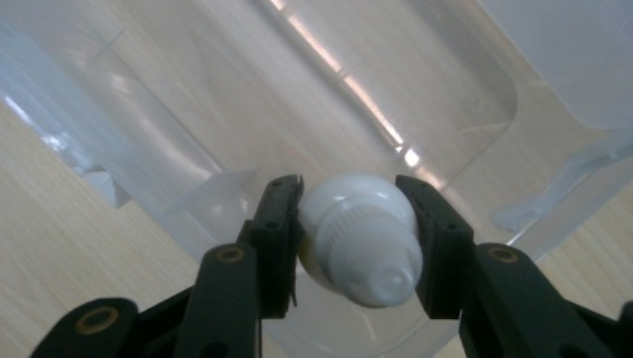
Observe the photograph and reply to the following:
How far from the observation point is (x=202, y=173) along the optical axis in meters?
0.211

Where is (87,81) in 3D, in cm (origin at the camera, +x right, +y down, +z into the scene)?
(-14.6, -6.2, 20.5)

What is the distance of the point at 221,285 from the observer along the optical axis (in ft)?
0.199

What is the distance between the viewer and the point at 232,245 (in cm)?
7.4

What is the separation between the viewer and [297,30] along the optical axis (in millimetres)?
205

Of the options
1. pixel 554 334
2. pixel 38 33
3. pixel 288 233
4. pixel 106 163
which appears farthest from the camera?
pixel 38 33

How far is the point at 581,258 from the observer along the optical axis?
0.726 ft

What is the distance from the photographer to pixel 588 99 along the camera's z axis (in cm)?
21.1

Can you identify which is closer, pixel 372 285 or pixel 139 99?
pixel 372 285

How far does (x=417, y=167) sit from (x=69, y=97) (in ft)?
0.605

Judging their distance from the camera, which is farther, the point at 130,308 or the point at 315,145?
the point at 315,145

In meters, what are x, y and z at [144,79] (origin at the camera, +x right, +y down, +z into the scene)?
(-0.109, -0.063, 0.205)

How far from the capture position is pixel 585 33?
0.682 ft

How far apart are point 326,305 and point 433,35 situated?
190mm

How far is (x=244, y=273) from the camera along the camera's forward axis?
6.4cm

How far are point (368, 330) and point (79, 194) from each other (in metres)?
0.212

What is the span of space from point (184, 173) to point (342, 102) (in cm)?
11.2

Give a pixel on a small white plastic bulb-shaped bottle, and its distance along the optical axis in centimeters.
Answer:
[359, 239], 7.1 centimeters
